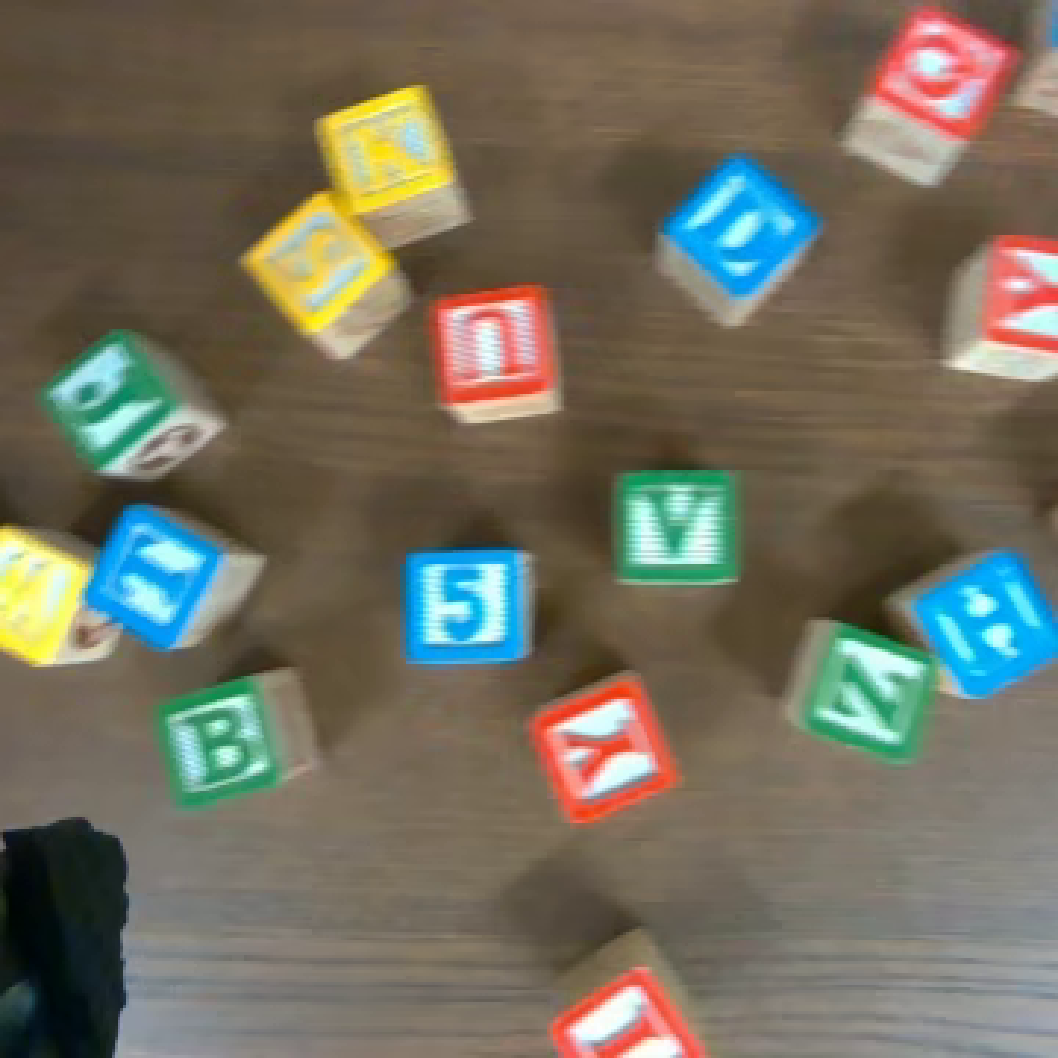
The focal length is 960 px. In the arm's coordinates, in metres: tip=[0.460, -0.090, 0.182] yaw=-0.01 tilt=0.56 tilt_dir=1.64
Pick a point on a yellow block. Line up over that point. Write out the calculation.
Yellow block: pixel (380, 136)
Where the gripper would land: (620, 718)
Error right in the image ~ -0.068 m
Error up in the image ~ 0.158 m
Image right, in the arm's axes = (cos(yaw), sin(yaw)) = (cos(-0.01), sin(-0.01)) = (1.000, -0.010)
Image up, in the arm's axes = (-sin(yaw), cos(yaw)) = (0.010, 1.000)
Move = error right * image right + error up * image up = -0.068 * (1.000, -0.010) + 0.158 * (0.010, 1.000) = (-0.066, 0.159) m
Target = tip + move = (0.460, -0.090) + (-0.066, 0.159) = (0.394, 0.069) m
Distance to move = sqrt((-0.066)**2 + 0.159**2) = 0.172 m
Already lined up (within 0.02 m)? 0.172 >= 0.02, so no
